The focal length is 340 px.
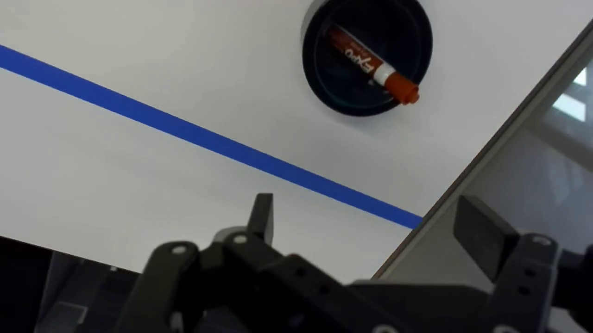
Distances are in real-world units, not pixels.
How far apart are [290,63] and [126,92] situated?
0.176m

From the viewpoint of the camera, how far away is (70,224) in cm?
44.4

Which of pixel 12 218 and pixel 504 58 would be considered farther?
pixel 12 218

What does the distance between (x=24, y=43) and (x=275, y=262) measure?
1.239ft

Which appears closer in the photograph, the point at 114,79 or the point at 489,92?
the point at 114,79

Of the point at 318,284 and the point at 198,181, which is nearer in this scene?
the point at 318,284

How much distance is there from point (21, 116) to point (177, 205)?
0.190 metres

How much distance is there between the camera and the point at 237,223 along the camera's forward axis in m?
0.459

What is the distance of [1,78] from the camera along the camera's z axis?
1.130 feet

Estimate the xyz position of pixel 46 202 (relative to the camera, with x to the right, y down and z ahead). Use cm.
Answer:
(-31.6, 4.3, 42.5)

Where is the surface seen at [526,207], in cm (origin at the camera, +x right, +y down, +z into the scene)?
(74.0, 13.0, 110.9)

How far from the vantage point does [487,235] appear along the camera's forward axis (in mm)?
133

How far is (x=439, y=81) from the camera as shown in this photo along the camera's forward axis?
374 mm

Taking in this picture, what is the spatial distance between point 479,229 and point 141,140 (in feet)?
1.182

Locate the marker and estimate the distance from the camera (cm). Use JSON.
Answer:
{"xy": [359, 55], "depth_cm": 28.4}

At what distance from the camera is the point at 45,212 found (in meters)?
0.433

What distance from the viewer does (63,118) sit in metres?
0.369

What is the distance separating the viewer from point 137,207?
0.437m
